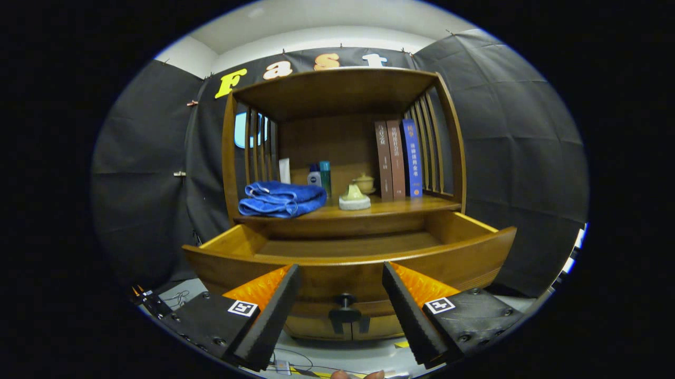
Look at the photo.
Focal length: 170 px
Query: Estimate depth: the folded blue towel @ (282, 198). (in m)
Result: It's 0.374 m away.
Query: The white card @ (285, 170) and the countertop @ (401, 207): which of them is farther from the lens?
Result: The white card is further away.
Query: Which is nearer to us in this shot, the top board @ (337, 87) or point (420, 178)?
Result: The closer one is the top board @ (337, 87).
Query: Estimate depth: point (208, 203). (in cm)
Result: About 99.5 cm.
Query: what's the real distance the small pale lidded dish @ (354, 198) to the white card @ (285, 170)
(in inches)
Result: They're about 13.2 in apart.
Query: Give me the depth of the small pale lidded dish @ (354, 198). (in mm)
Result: Depth: 391 mm.
